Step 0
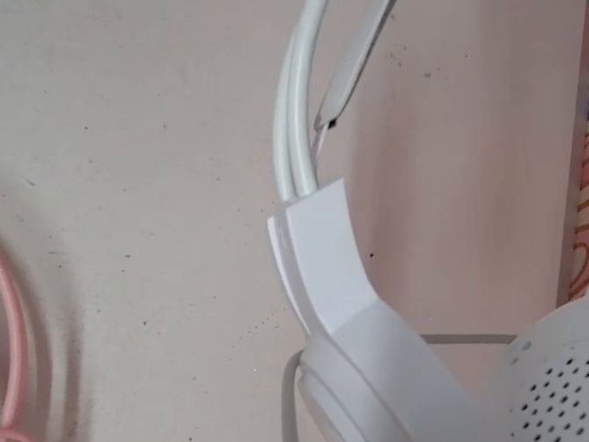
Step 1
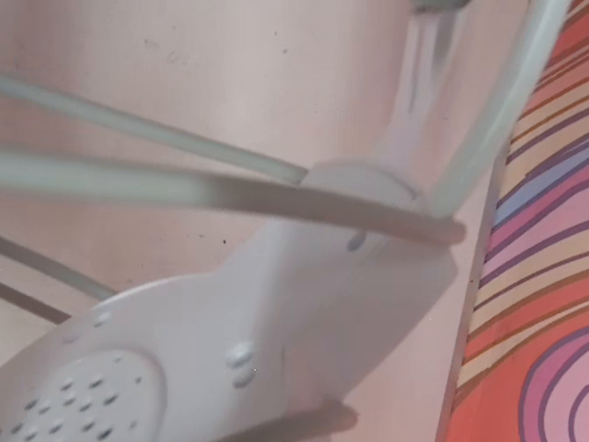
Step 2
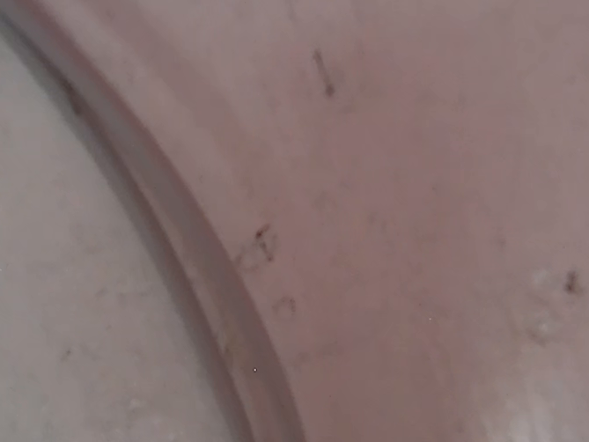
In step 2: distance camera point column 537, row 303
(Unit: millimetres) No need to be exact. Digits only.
77
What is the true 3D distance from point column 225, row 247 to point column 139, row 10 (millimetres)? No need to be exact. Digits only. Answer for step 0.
128
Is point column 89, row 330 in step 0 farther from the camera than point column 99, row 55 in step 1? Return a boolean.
true
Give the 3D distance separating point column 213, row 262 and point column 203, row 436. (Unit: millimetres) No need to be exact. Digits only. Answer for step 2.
24
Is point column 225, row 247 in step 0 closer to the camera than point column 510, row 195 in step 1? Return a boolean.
true
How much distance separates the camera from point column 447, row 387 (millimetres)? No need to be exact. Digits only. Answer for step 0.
164
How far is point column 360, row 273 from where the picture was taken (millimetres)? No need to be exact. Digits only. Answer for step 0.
173
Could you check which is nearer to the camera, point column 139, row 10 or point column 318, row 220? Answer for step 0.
point column 318, row 220
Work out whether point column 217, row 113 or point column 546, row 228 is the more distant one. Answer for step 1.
point column 546, row 228
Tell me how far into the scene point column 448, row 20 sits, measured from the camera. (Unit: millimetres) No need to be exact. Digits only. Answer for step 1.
104
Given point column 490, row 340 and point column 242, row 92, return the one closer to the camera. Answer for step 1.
point column 242, row 92
